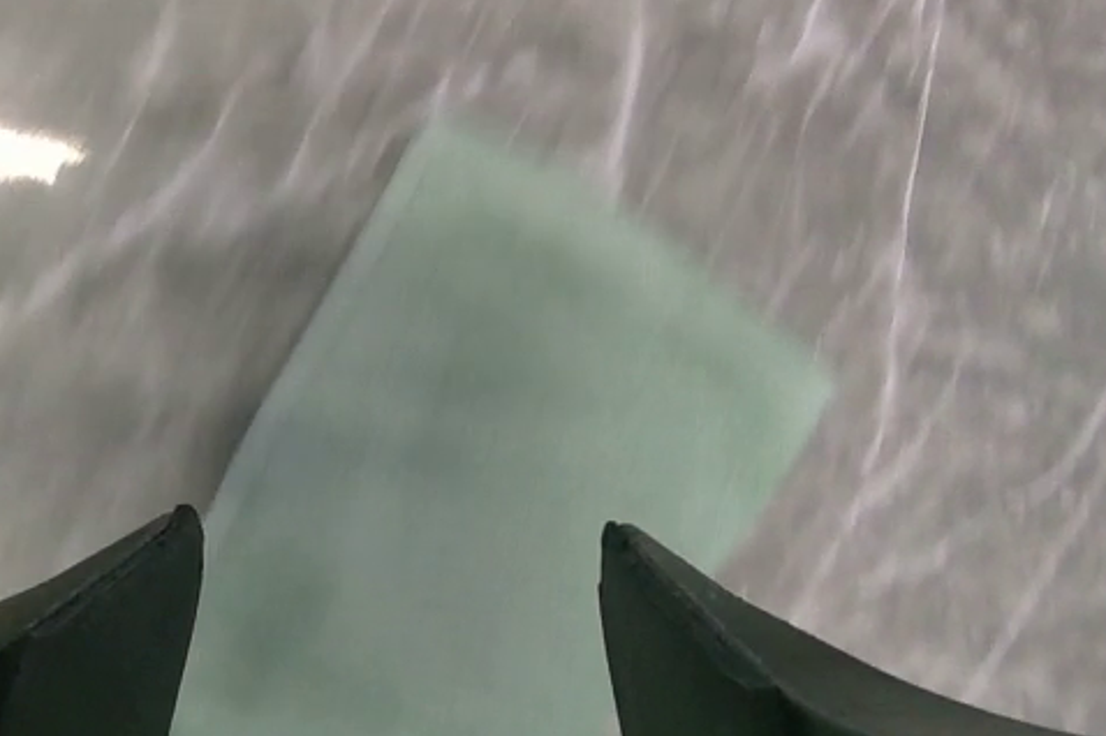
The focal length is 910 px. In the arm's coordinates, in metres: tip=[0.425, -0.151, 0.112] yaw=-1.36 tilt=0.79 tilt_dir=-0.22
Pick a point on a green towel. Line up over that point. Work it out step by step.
Green towel: at (517, 373)
Where the gripper would land: (274, 438)
Offset right in the picture: about 0.069 m
Offset up in the picture: about 0.015 m
Picture right, in the arm's axes = (cos(yaw), sin(yaw)) = (cos(-1.36), sin(-1.36)) = (0.209, -0.978)
Picture up, in the arm's axes = (-sin(yaw), cos(yaw)) = (0.978, 0.209)
Move = offset right * picture right + offset up * picture up = 0.069 * (0.209, -0.978) + 0.015 * (0.978, 0.209) = (0.029, -0.064) m
Target = tip + move = (0.425, -0.151) + (0.029, -0.064) = (0.454, -0.215) m
Distance to move = sqrt(0.029^2 + (-0.064)^2) = 0.070 m
Lined up already (within 0.02 m)? 0.070 >= 0.02, so no
